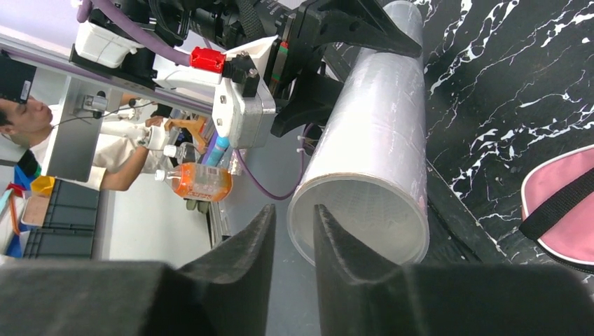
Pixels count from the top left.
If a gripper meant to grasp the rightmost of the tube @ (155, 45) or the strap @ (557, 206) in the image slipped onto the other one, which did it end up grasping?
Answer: the tube
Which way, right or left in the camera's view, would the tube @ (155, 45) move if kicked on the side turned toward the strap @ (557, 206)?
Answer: left
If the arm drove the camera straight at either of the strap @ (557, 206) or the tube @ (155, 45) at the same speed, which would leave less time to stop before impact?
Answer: the tube
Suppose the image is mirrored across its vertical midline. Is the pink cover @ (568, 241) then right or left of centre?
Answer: left
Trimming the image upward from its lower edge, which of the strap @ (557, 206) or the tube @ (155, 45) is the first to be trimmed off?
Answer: the strap
